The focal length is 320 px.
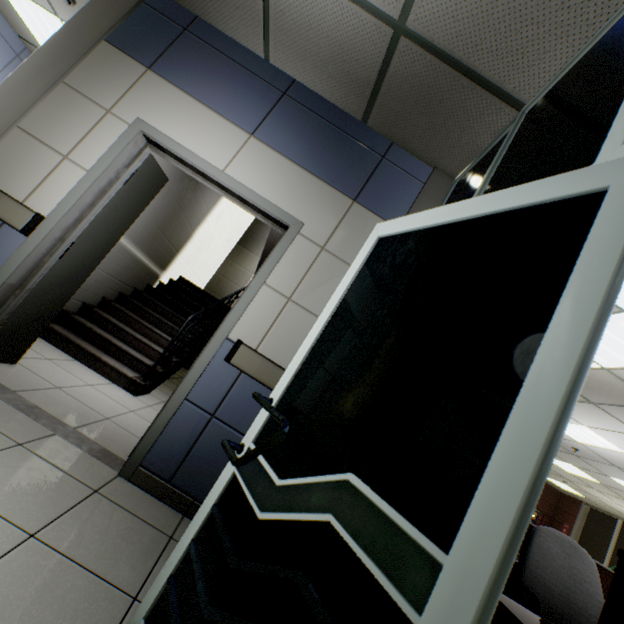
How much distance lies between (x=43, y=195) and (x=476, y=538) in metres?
3.15

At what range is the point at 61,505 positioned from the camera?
1562 millimetres

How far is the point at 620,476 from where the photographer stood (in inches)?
294

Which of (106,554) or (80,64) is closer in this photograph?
(106,554)

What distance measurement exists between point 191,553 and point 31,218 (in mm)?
2443

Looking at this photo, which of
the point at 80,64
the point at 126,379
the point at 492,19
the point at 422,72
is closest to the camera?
the point at 492,19

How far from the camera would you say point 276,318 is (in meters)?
2.42

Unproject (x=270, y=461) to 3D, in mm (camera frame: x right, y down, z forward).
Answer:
(-151, 543, 1162)

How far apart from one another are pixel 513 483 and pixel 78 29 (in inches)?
157

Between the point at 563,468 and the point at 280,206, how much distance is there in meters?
12.2

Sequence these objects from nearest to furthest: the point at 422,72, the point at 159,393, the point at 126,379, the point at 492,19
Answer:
the point at 492,19 < the point at 422,72 < the point at 126,379 < the point at 159,393

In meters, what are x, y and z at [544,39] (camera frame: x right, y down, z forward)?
(1.23, -1.45, 1.72)

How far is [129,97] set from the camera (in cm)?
258

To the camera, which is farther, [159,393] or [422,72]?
[159,393]

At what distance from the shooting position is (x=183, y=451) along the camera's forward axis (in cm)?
217

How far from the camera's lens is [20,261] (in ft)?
7.28

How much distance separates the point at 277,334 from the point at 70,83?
8.43ft

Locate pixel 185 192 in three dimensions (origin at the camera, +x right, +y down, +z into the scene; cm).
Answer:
(-203, -191, 515)

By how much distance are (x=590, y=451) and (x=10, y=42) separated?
13.1 meters

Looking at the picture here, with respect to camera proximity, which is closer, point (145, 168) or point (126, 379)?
point (145, 168)

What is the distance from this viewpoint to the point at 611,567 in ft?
33.7

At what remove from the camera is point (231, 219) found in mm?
7590

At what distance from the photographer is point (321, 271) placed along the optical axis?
2526 millimetres
